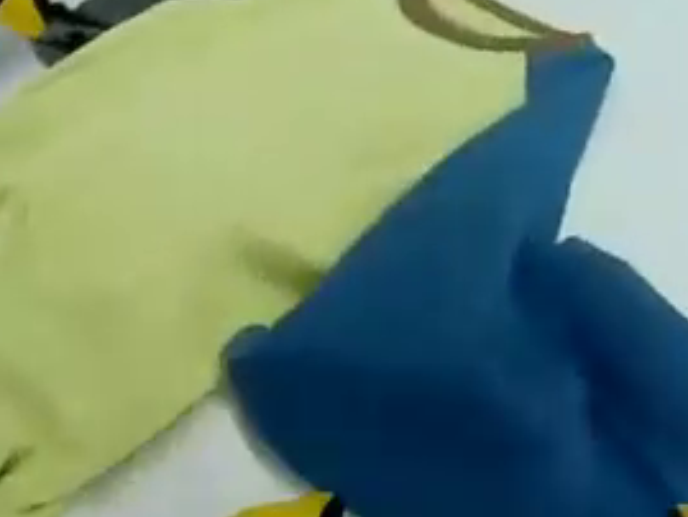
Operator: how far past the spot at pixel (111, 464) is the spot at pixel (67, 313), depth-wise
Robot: 41 millimetres
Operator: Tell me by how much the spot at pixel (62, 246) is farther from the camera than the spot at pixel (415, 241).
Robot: 53 millimetres
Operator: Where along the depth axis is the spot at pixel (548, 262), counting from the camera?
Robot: 163 millimetres
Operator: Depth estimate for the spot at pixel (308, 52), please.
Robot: 283 millimetres
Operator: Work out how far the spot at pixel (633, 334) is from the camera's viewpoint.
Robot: 144 millimetres
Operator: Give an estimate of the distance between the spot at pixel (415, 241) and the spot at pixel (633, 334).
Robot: 73 millimetres
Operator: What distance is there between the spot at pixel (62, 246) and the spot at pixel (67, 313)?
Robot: 38 millimetres
